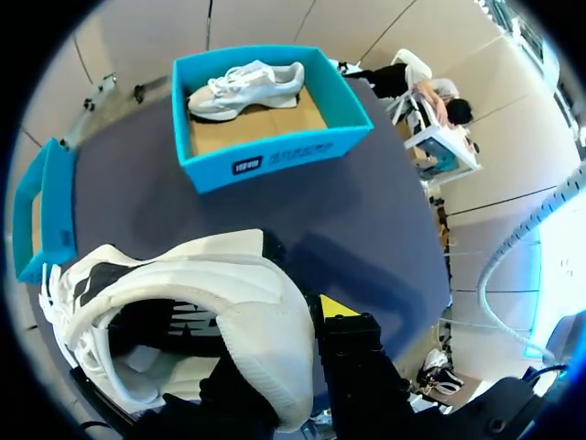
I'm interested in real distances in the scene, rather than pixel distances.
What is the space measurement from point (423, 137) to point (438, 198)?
119.8cm

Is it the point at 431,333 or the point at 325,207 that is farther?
the point at 431,333

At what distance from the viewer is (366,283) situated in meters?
0.453

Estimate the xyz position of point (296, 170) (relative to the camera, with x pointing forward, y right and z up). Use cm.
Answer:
(43.2, -2.2, 12.6)

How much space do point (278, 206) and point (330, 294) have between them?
227mm

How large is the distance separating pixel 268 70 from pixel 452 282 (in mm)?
2319

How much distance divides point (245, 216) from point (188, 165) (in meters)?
0.173

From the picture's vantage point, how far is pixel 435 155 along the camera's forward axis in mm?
1082

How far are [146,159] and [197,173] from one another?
0.211 meters

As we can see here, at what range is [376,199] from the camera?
50.2 centimetres

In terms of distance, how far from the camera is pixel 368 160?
1.688 feet

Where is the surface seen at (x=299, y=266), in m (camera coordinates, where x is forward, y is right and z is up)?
(0.403, -0.012, -0.086)

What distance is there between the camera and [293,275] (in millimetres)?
397

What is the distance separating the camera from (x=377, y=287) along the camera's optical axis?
0.464m

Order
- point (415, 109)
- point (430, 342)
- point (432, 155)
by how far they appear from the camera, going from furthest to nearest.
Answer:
point (430, 342) > point (432, 155) > point (415, 109)

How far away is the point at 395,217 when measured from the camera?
51.8 cm

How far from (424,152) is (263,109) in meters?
1.136

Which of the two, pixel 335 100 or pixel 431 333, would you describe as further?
pixel 431 333

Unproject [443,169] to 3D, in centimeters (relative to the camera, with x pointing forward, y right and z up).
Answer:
(131.9, 120.5, 49.5)

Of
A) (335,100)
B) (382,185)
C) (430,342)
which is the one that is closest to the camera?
(335,100)

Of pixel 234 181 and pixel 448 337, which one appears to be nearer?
pixel 234 181

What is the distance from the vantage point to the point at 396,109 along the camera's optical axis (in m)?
1.125

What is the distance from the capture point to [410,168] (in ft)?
1.923
